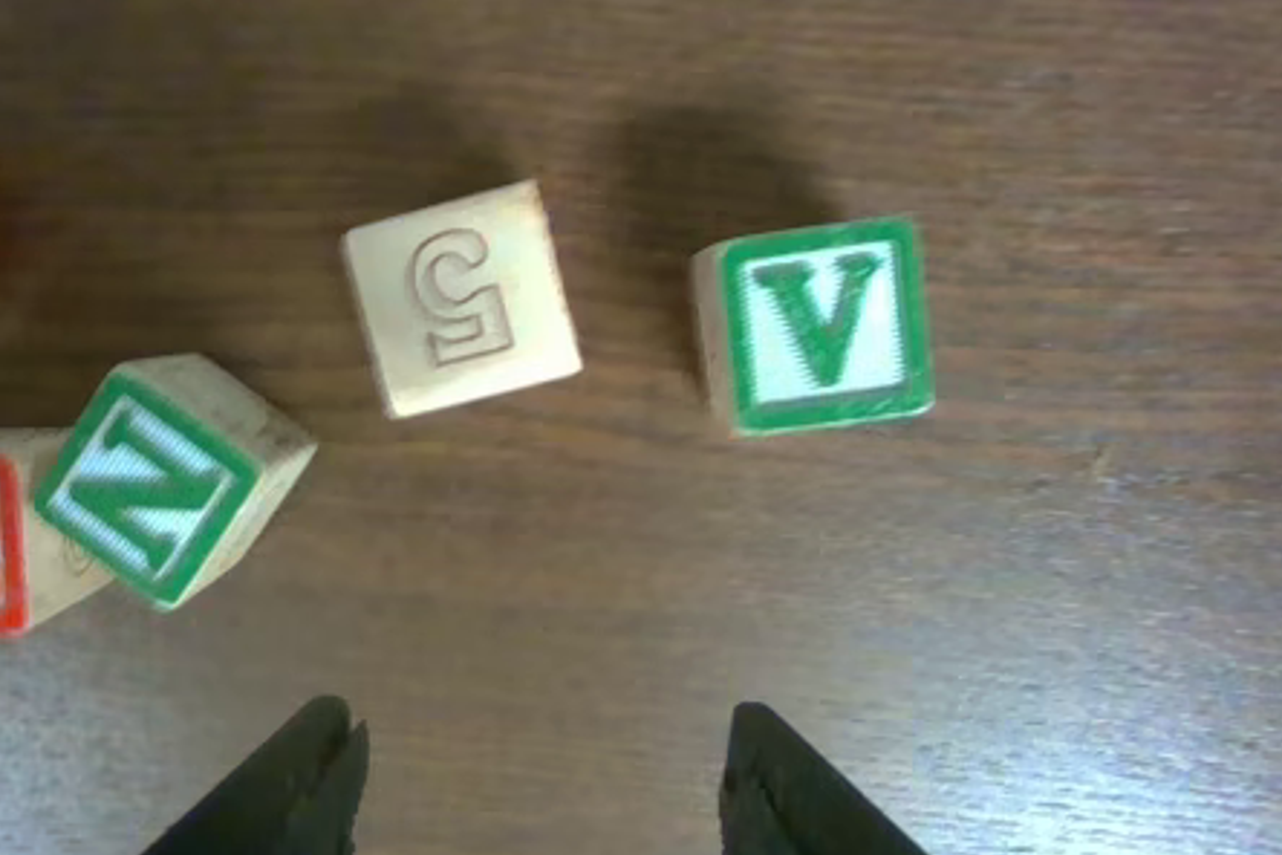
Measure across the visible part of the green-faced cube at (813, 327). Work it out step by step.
True span ≈ 3.0 cm
Opposite edges: (801, 229), (826, 426)
Span in the image = sqrt((826 - 801)^2 + (426 - 229)^2) = 199 px
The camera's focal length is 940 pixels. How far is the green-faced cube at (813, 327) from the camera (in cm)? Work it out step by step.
Depth = focal length * true span / span in the image = 940 * 3.0 / 199 = 14.2 cm
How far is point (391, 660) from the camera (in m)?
0.182
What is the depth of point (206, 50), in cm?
17.2
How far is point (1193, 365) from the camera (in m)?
0.169
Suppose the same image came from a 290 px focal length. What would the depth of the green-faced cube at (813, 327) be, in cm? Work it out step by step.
Depth = focal length * true span / span in the image = 290 * 3.0 / 199 = 4.4 cm
